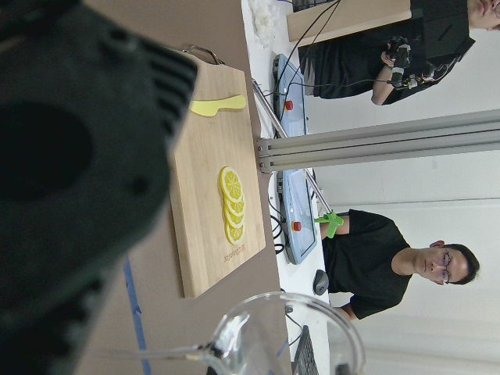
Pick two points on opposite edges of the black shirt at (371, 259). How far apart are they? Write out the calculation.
True size ≈ 40.8 cm
Edges: (343, 291), (398, 230)
Apparent size = sqrt((398 - 343)^2 + (291 - 230)^2) = 82 px
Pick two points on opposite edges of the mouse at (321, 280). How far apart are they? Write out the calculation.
True size ≈ 9.0 cm
Edges: (321, 269), (321, 294)
Apparent size = 294 - 269 = 25 px
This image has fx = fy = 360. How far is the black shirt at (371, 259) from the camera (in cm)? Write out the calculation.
Distance from the camera = focal length * true size / apparent size = 360 * 40.8 / 82 = 179.1 cm
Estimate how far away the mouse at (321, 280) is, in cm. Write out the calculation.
Distance from the camera = focal length * true size / apparent size = 360 * 9.0 / 25 = 129.6 cm
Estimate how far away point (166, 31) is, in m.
0.490
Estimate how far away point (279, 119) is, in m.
1.053
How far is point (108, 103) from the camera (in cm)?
6.0
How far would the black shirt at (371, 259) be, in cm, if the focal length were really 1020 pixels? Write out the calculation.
Distance from the camera = focal length * true size / apparent size = 1020 * 40.8 / 82 = 507.5 cm
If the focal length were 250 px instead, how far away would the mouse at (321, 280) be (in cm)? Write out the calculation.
Distance from the camera = focal length * true size / apparent size = 250 * 9.0 / 25 = 90.0 cm
